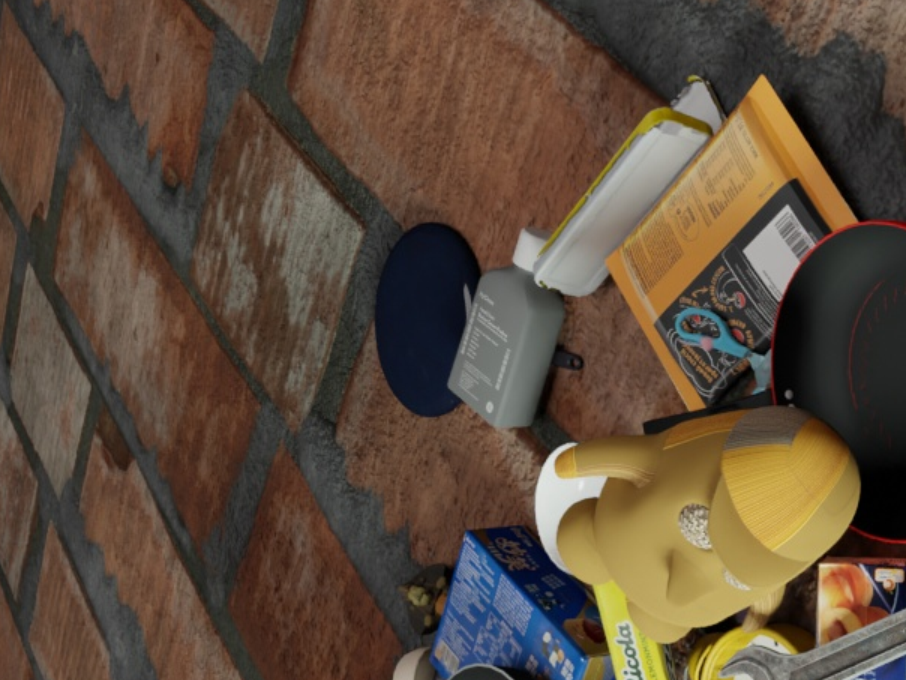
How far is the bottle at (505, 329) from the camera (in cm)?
125.0
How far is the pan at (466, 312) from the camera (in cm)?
135.8
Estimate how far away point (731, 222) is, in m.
1.034
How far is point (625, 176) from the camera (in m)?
1.083
